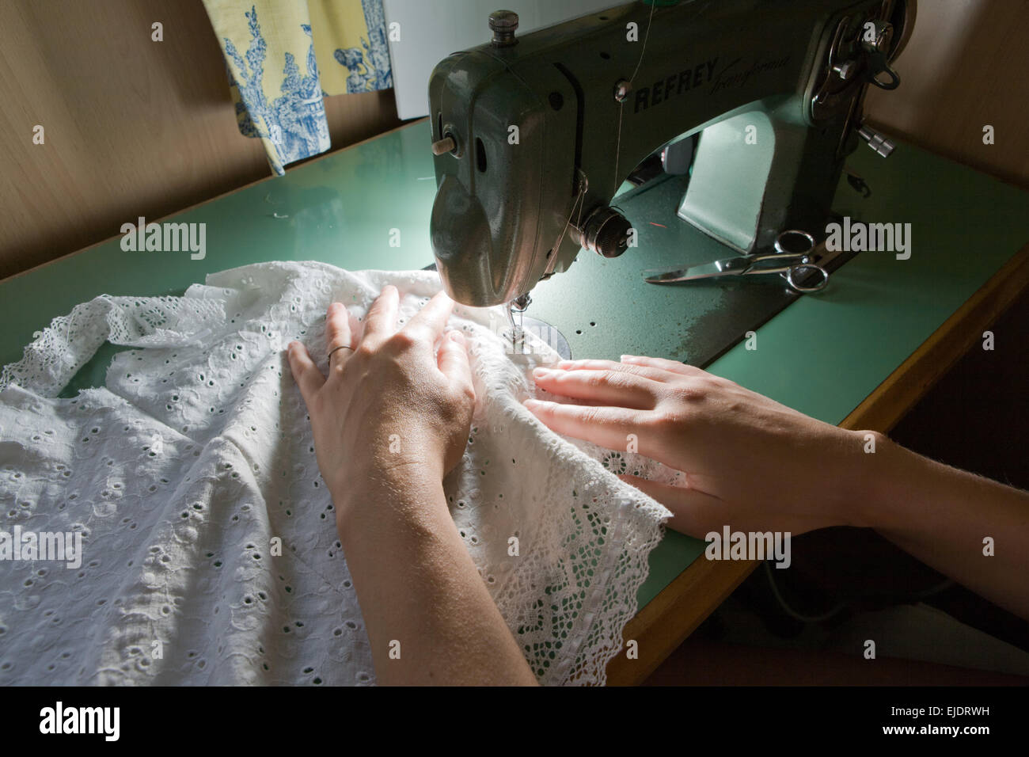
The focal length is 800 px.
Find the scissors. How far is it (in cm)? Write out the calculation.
Position in the image: (750, 266)
Opposite edges: (643, 276), (820, 266)
Size in the image = √((820 − 643)² + (276 − 266)²) = 177 px
Physical size ≈ 13.5 cm
Distance = focal length × physical size / size in the image = 800 × 13.5 / 177 = 61.0 cm
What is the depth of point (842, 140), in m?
0.592
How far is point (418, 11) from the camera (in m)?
0.735
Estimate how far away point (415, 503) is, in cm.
40.5
